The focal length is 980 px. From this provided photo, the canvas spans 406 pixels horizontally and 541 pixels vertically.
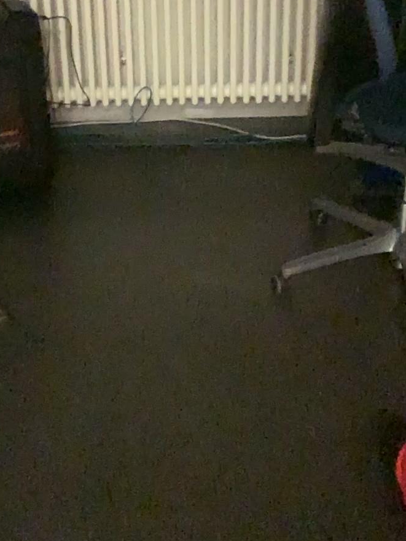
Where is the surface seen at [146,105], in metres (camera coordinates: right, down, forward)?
(-0.20, -0.58, 3.46)

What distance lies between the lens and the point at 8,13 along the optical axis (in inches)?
112

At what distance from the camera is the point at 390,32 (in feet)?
8.32

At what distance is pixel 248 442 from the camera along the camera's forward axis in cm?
214

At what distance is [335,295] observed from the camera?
2.61 metres

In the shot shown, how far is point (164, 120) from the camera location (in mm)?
3437

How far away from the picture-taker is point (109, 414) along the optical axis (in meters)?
2.21

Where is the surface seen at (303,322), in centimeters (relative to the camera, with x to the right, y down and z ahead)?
(25, 13, 251)

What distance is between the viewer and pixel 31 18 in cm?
292

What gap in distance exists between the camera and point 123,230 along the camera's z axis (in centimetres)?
290

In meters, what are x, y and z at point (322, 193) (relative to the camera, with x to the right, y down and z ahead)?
(0.37, -0.24, 3.10)

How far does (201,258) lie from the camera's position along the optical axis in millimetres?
2767
